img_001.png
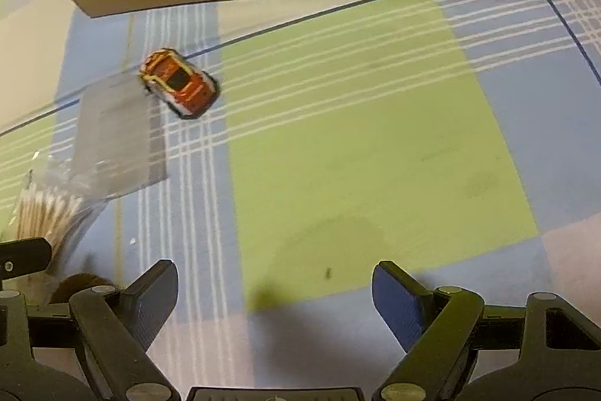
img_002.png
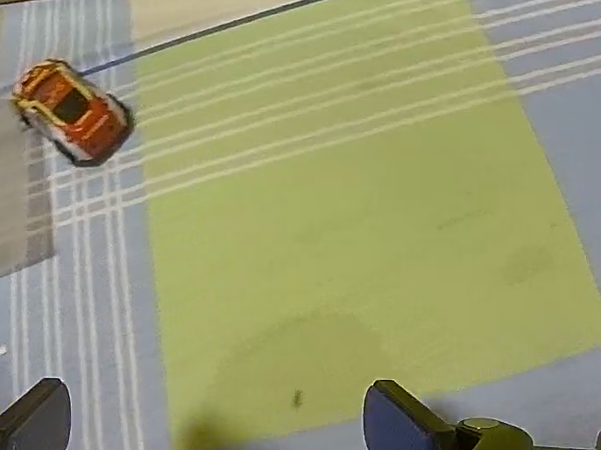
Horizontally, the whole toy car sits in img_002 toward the left.
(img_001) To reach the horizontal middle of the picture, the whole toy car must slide right.
